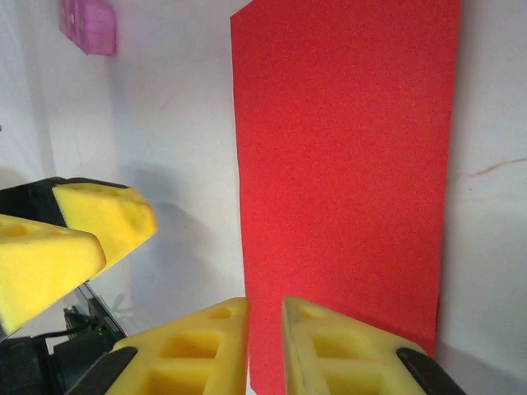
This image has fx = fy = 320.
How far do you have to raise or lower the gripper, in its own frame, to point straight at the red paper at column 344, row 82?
Up by 5.8 centimetres
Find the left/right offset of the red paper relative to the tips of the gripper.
Right by 2.6 centimetres
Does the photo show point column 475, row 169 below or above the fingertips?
Above
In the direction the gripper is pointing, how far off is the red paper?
4.6 centimetres
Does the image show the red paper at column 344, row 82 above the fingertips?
Yes
